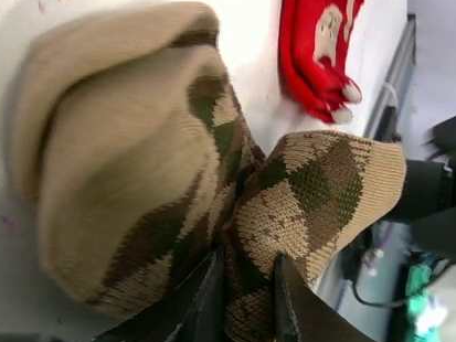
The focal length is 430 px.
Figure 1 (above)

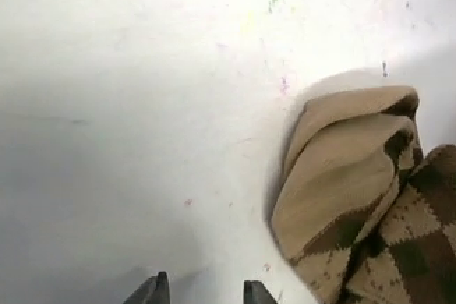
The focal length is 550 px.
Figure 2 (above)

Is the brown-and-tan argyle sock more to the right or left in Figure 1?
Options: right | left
left
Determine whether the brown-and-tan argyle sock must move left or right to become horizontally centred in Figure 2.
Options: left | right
left
